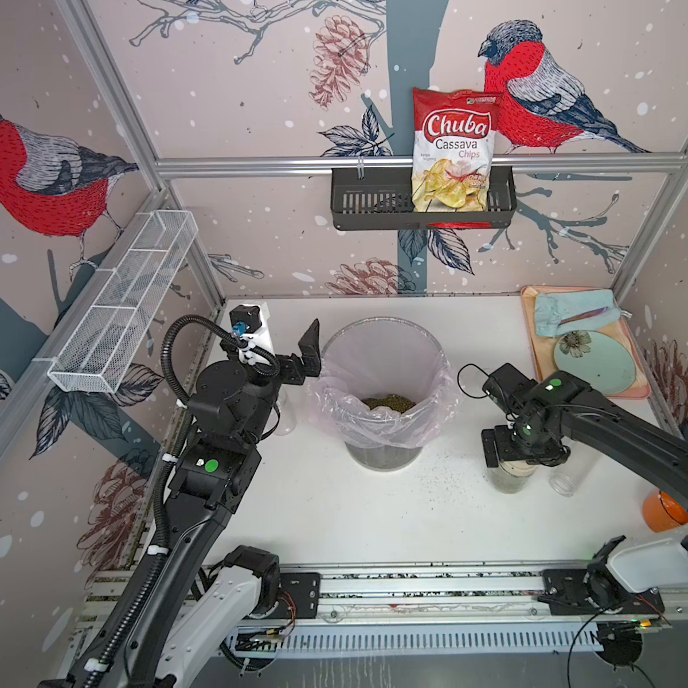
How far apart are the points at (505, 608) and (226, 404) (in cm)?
61.5
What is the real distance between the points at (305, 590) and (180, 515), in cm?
39.2
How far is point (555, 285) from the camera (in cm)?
126.4
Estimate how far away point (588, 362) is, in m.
1.06
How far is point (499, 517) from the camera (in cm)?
83.9
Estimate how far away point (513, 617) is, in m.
0.73
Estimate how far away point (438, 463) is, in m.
0.91
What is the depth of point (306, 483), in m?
0.88
